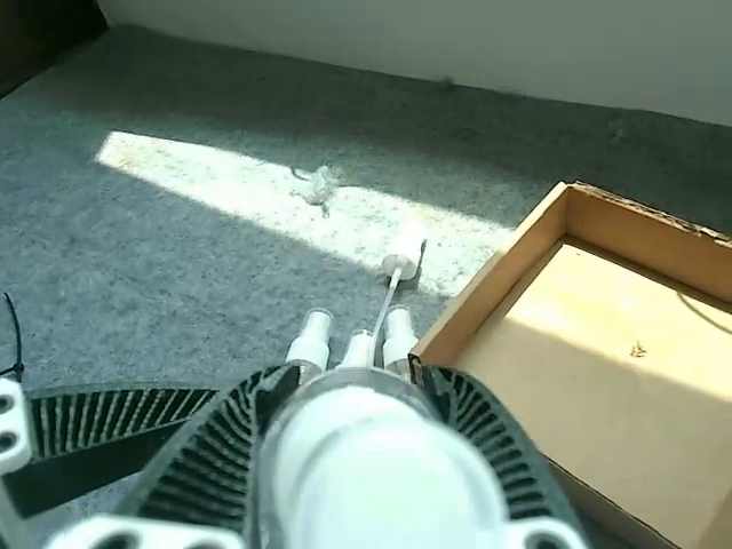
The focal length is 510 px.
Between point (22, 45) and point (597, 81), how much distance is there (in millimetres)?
633

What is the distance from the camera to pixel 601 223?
12.44 inches

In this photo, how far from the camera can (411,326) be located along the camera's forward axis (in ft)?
0.976

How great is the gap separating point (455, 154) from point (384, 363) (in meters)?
0.198

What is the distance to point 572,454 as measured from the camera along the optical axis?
25.3 centimetres

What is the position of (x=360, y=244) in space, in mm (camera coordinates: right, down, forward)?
(-13, -22, 361)

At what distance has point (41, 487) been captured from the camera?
0.116 metres

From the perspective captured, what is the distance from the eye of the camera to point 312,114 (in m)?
0.468

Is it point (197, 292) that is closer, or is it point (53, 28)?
point (197, 292)

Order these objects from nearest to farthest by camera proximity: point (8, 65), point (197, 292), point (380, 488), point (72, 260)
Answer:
point (380, 488) → point (197, 292) → point (72, 260) → point (8, 65)

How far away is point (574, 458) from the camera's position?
0.827ft

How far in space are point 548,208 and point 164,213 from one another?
0.291 metres

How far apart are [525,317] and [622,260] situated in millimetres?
74

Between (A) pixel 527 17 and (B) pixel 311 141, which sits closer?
(A) pixel 527 17

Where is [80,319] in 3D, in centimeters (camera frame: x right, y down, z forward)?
(-20.4, 3.0, 35.4)

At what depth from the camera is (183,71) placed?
1.806 ft

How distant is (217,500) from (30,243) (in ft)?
1.370

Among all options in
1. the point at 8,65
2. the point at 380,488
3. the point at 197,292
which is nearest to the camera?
the point at 380,488

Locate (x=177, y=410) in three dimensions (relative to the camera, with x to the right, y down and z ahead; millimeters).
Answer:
(-54, 36, 138)

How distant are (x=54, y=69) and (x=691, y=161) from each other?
661 mm

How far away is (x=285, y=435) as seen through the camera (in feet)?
0.324

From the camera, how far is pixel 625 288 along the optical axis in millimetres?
307
